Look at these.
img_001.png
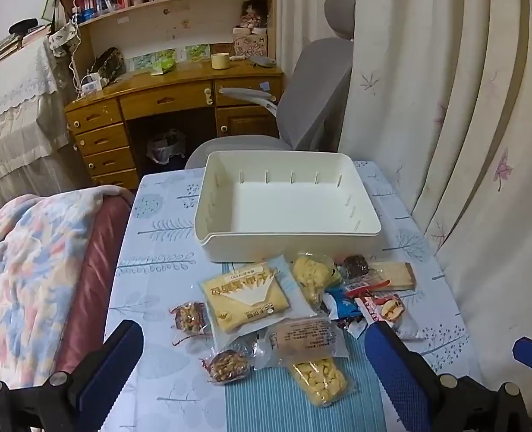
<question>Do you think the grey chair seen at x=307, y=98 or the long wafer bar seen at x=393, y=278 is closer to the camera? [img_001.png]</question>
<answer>long wafer bar</answer>
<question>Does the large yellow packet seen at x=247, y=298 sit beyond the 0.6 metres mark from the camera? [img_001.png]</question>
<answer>Nope</answer>
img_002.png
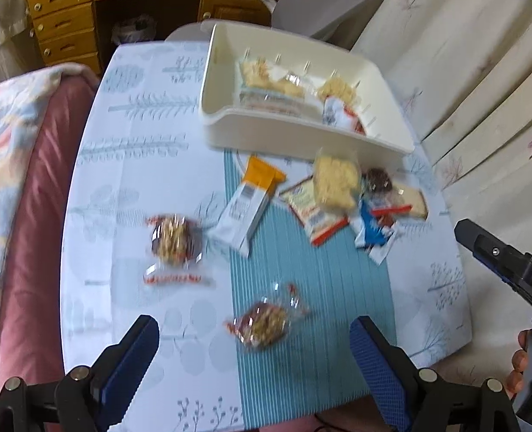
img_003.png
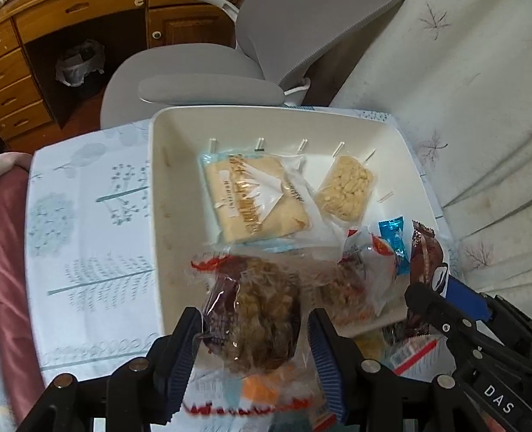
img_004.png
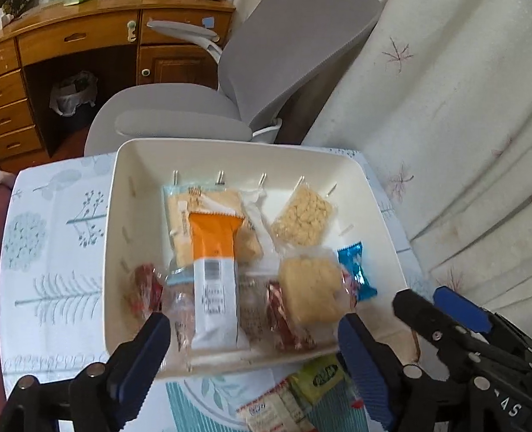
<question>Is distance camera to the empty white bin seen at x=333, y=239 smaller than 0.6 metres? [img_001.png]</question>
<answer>Yep</answer>
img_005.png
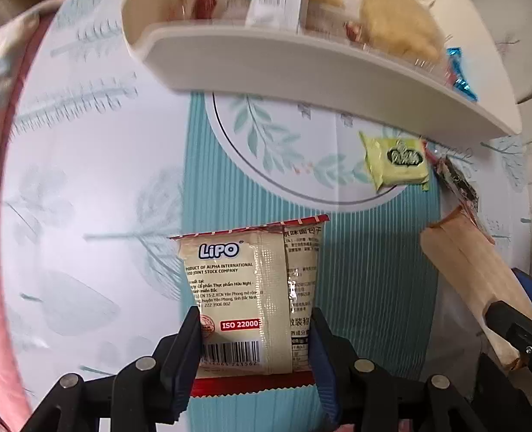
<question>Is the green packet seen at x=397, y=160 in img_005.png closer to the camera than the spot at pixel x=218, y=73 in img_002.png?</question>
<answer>Yep</answer>
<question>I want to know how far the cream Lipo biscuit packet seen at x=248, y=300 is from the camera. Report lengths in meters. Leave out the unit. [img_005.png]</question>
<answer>0.102</answer>
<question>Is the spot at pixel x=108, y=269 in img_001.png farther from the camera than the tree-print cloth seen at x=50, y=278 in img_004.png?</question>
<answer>Yep</answer>
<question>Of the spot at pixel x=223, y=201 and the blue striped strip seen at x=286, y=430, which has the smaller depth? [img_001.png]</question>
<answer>blue striped strip seen at x=286, y=430</answer>
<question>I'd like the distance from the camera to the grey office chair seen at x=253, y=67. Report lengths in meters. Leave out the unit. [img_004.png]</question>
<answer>0.584</answer>
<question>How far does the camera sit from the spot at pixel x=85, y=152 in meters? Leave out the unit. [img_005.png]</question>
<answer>0.185</answer>
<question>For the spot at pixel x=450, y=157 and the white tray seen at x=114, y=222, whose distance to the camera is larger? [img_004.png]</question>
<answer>spot at pixel x=450, y=157</answer>
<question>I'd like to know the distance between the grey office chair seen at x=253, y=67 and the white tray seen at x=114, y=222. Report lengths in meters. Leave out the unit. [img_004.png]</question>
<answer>0.532</answer>
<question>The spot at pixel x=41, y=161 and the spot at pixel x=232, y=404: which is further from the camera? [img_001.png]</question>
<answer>spot at pixel x=41, y=161</answer>
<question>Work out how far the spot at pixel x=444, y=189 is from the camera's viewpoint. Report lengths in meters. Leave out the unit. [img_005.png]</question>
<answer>0.222</answer>
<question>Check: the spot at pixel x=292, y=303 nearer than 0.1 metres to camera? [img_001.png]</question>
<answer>Nope</answer>
